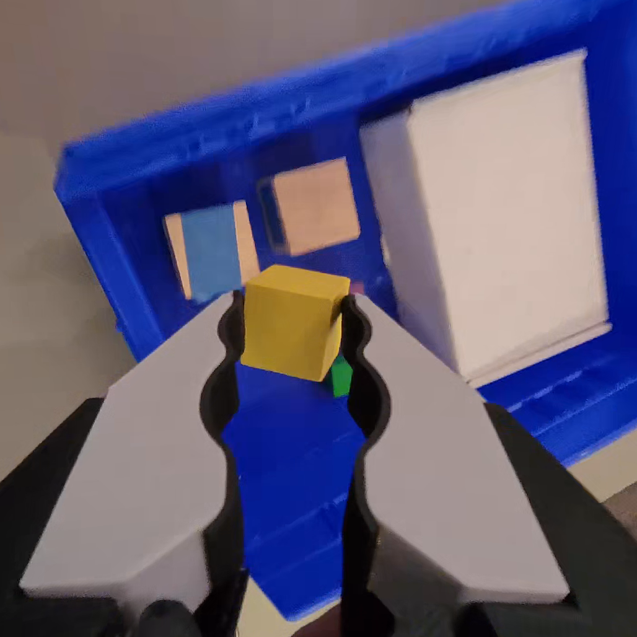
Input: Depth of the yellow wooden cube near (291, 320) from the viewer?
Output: about 13.8cm
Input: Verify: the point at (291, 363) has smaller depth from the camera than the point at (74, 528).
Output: no
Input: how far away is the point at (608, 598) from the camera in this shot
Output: about 6.2cm
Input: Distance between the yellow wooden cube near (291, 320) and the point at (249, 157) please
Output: about 16.7cm
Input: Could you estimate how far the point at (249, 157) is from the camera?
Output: about 27.7cm
